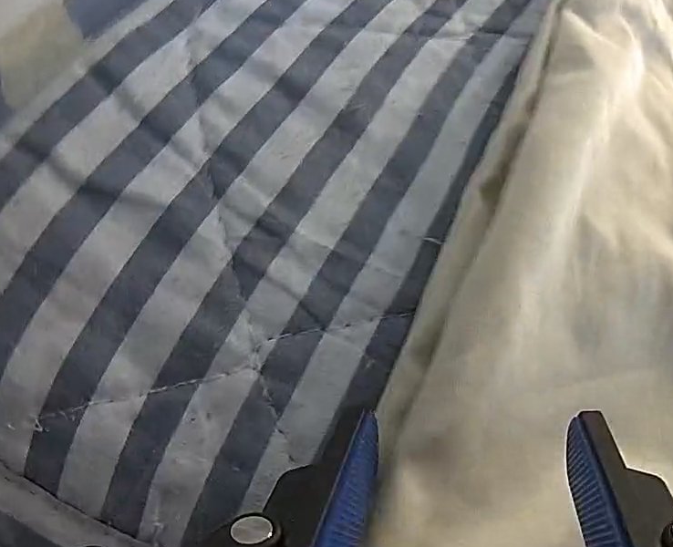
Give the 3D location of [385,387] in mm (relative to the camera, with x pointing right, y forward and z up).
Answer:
(13, 155, -32)

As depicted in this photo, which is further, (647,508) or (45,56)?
(45,56)

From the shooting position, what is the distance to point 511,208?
0.562 feet

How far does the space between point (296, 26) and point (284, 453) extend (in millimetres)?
137

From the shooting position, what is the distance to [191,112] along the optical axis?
160 millimetres

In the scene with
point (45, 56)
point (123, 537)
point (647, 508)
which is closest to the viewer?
point (647, 508)

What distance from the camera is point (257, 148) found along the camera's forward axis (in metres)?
0.166

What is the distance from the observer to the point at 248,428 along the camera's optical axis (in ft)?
0.465

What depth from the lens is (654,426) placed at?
170 millimetres

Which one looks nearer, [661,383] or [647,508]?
[647,508]

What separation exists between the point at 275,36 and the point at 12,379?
0.132m

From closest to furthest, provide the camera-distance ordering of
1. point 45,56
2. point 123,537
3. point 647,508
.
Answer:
point 647,508, point 123,537, point 45,56

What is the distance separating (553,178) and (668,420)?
0.321ft

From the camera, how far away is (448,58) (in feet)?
0.667

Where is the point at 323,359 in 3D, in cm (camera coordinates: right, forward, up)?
(-0.4, 15.4, -2.3)

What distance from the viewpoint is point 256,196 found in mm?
162

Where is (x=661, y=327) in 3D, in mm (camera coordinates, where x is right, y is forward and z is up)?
(115, 176, -19)

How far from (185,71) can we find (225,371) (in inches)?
3.53

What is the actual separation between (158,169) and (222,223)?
0.024 m

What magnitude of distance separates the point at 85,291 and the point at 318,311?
65 mm

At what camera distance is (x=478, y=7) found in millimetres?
218

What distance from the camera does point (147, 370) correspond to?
137 mm

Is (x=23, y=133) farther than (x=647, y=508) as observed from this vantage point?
Yes
